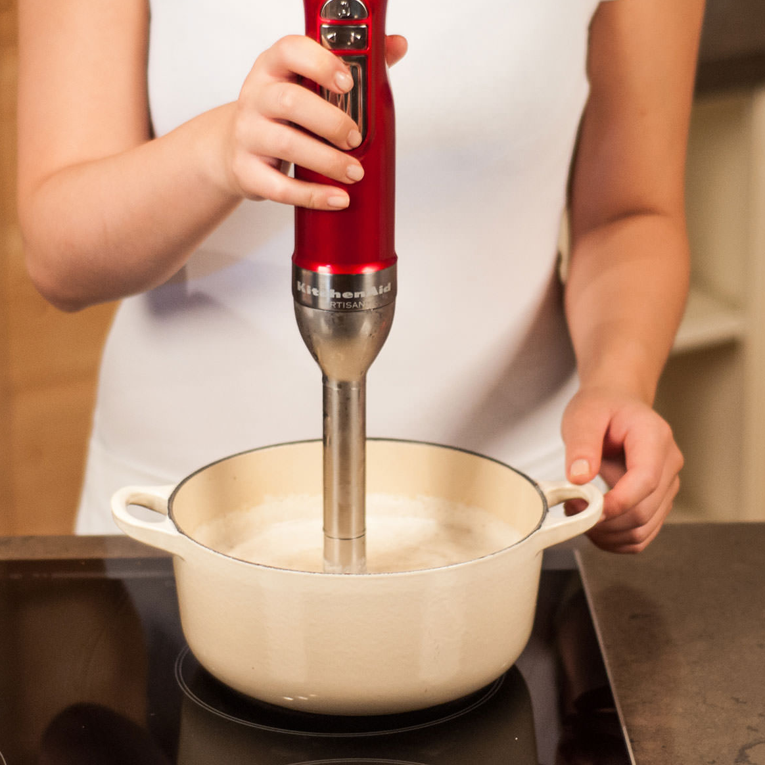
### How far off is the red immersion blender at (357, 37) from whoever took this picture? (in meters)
1.20m

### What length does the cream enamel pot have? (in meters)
0.26m

